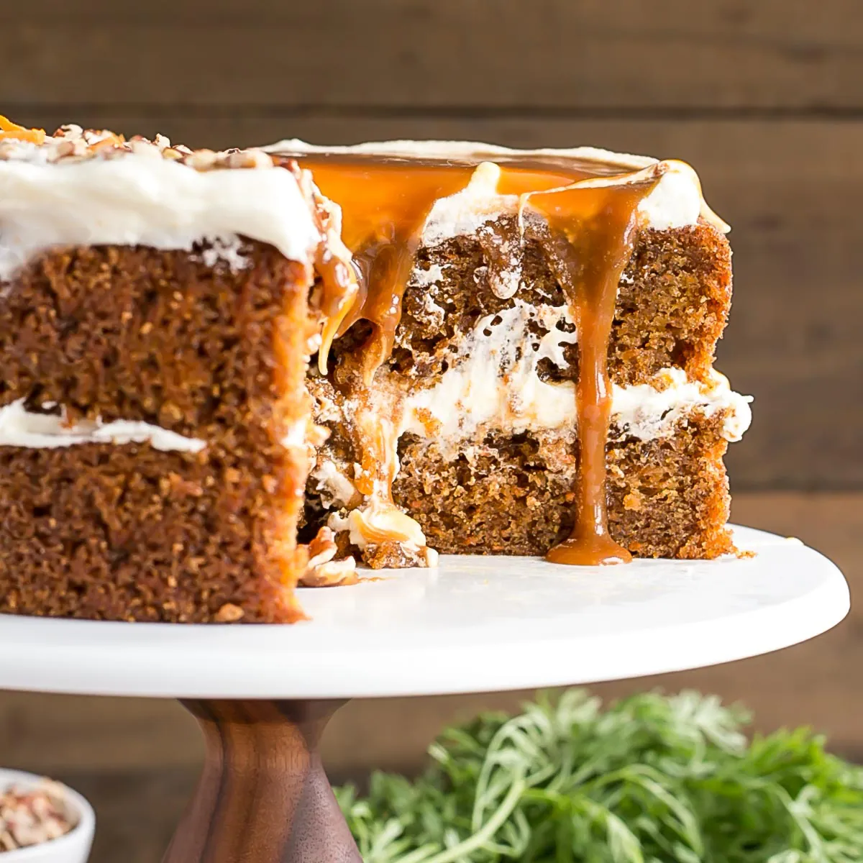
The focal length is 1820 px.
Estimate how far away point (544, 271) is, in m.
0.39
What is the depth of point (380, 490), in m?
0.38
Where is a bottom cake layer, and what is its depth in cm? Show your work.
Location: (544, 482)
Opposite edges: (310, 509), (728, 488)
Size in the image = √((728 − 310)² + (509 − 488)²) = 419 px
Actual size ≈ 9.2 cm
Depth = focal length × actual size ÷ size in the image = 1820 × 9.2 ÷ 419 = 40.0 cm
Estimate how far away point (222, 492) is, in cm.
32.7
